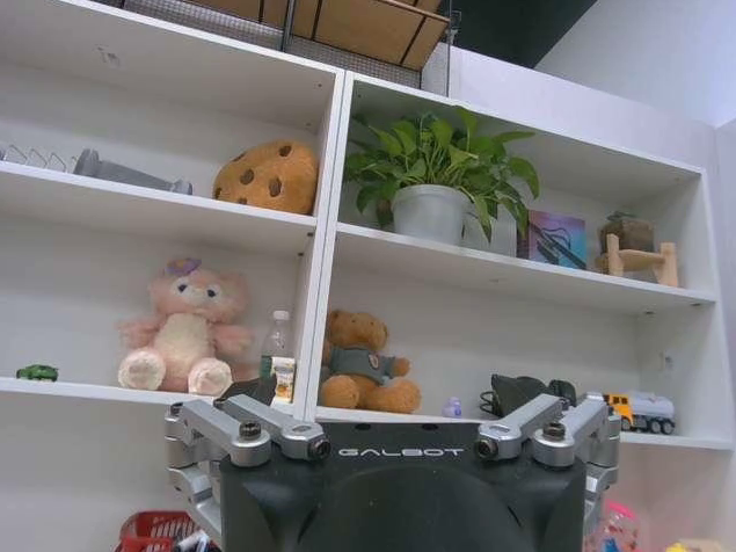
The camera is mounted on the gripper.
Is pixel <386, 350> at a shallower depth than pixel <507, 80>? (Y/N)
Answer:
Y
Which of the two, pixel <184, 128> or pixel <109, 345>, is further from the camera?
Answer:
Pixel <184, 128> sits farther back.
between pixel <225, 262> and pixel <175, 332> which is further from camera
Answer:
Pixel <225, 262> lies farther out.
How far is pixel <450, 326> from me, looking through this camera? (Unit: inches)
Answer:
Pixel <450, 326> sits about 45.1in away.
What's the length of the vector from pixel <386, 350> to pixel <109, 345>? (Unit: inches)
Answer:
Close to 23.5in.
